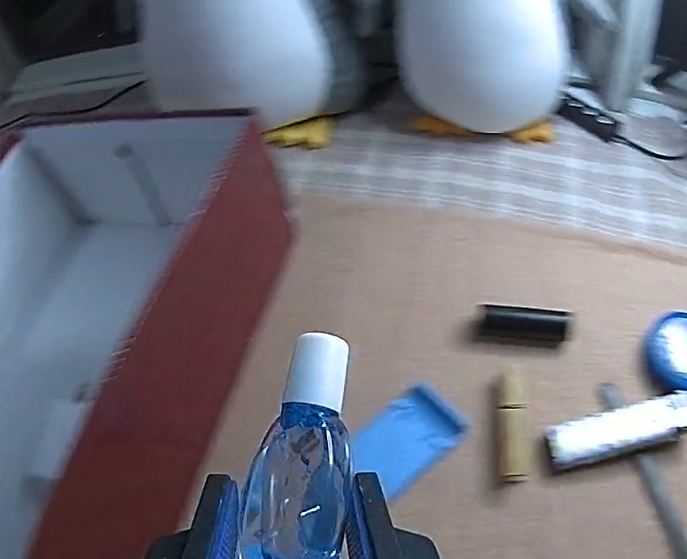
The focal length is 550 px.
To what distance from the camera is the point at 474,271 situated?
12.70 inches

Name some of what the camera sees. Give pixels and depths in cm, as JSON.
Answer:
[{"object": "small blue bottle", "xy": [297, 515], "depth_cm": 11.0}, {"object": "white tube", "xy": [620, 432], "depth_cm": 23.8}, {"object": "black bar", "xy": [523, 326], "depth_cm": 28.3}, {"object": "wooden stick", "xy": [511, 439], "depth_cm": 24.7}, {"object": "round blue jar", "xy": [684, 350], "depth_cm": 26.0}]

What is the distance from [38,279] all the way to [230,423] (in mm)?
204

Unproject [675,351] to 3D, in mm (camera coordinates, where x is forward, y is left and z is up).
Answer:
(260, -184, -33)

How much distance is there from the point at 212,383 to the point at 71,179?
204mm

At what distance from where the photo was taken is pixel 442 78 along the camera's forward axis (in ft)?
1.176

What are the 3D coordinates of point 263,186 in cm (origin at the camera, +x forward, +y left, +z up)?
(29.5, 4.3, 5.1)

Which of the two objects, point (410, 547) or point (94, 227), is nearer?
point (410, 547)

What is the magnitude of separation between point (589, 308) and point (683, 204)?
131 millimetres

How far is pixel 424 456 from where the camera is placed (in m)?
0.255

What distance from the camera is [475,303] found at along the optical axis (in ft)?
1.015

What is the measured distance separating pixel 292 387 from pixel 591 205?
0.296 metres

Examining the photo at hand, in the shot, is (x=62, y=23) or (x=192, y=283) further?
(x=62, y=23)

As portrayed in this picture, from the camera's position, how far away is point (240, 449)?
0.272 m

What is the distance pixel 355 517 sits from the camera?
0.331 feet

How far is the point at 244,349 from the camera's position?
0.298m

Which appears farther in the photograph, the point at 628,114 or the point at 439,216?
the point at 628,114

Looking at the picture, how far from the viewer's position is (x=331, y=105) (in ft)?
1.343
